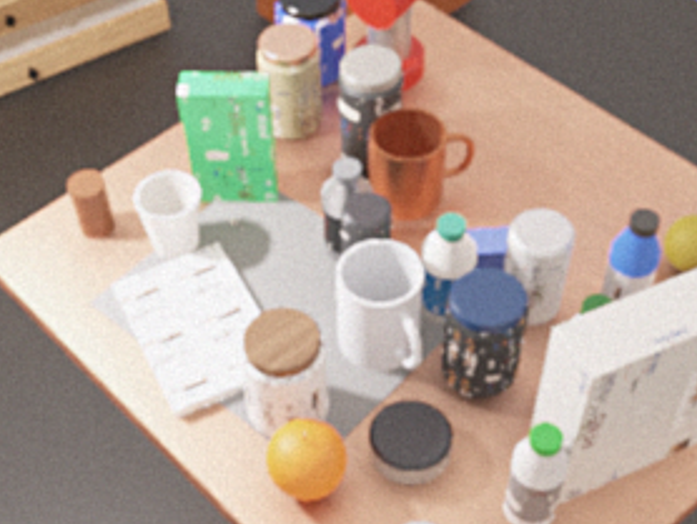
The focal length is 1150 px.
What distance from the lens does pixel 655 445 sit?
3.716 feet

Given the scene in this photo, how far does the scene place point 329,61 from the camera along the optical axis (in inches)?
59.32

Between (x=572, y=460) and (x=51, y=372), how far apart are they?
127.7 cm

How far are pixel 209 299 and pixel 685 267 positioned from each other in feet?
1.729

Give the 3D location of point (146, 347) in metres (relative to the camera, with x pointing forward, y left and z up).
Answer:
(1.244, 0.222, -0.094)

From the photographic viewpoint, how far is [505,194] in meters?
1.407

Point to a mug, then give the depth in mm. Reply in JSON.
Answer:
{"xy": [412, 176], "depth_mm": 1327}

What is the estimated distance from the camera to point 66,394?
206.3 cm

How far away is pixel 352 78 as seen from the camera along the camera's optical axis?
1.335 meters

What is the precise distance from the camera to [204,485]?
115.2 centimetres

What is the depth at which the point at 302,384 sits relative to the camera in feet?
3.638

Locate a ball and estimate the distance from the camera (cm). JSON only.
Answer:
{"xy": [695, 241], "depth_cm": 127.7}

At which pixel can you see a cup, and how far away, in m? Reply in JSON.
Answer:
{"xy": [169, 201], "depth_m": 1.349}

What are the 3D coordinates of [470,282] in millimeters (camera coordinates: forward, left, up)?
(1156, -120, -21)

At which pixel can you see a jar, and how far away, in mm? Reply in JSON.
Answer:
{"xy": [319, 16], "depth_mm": 1451}

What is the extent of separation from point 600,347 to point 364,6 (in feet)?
2.059

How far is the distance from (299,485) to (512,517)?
21.0 centimetres

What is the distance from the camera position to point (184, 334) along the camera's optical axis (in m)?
1.255
